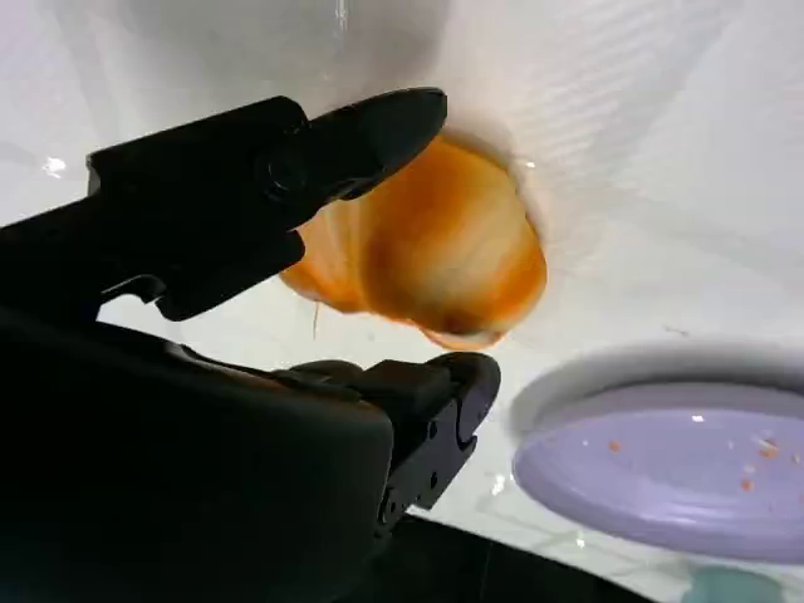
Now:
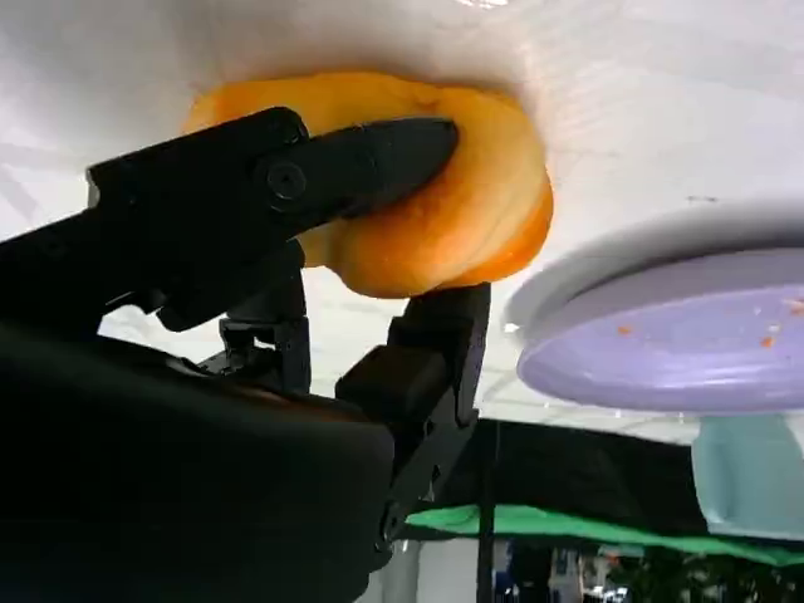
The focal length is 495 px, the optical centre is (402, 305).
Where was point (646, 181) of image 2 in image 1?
[630, 309]
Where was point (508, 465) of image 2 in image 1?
[489, 600]
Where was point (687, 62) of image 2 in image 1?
[657, 227]
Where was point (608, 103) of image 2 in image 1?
[602, 245]
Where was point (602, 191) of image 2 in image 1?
[596, 312]
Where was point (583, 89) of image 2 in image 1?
[585, 233]
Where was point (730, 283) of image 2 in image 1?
[694, 403]
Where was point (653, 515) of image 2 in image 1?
out of view
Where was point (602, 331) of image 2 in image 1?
[593, 445]
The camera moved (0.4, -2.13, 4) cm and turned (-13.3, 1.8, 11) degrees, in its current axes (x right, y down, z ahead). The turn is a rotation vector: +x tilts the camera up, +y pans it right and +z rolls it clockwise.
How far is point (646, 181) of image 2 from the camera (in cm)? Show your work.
Match in image 1: (630, 309)
Lens distortion: small
With the camera's turn undone = (630, 309) rotated by (13.3, -1.8, -11) degrees = (605, 150)
Parallax in x = 605 - 646 = -41 px
Pixels from centre = 605 - 402 = 203 px
Depth = (focal length · move right - pixels from centre · move ahead) / parallax = (495 · 0.4 - 203 · 4) / (-41) = (198 - 812) / (-41) = -614 / (-41) = 15.0 cm
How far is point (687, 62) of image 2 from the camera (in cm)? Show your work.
Match in image 1: (657, 227)
Lens distortion: small
With the camera's turn undone = (657, 227) rotated by (13.3, -1.8, -11) degrees = (625, 55)
Parallax in x = 625 - 687 = -62 px
Pixels from centre = 625 - 402 = 223 px
Depth = (focal length · move right - pixels from centre · move ahead) / parallax = (495 · 0.4 - 223 · 4) / (-62) = (198 - 892) / (-62) = -694 / (-62) = 11.2 cm
